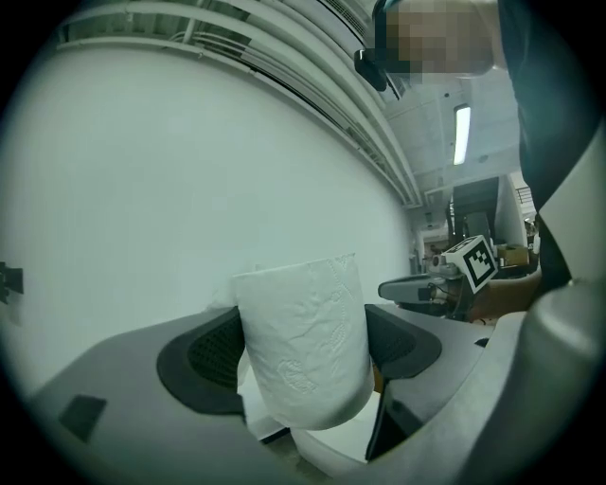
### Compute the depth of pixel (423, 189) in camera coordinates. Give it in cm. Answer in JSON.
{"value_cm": 248.1}

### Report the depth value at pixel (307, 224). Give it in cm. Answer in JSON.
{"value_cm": 87.8}

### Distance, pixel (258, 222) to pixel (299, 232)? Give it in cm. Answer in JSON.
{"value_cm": 25.6}

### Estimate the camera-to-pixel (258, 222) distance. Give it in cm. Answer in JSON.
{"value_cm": 66.4}

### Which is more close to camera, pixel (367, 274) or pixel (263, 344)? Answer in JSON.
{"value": "pixel (263, 344)"}

